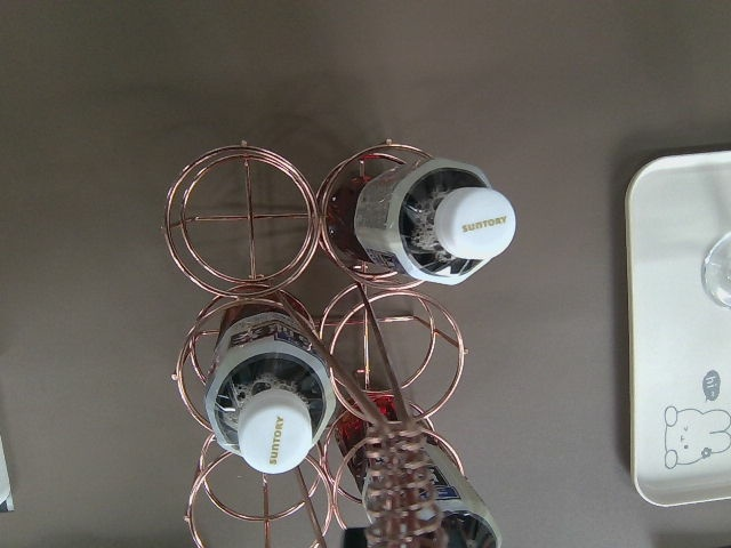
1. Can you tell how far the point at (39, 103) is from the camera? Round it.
Approx. 40 cm.
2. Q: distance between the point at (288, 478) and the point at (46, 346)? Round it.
Approx. 23 cm.
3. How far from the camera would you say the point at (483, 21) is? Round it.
Approx. 41 cm.
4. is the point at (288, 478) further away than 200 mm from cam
Yep.
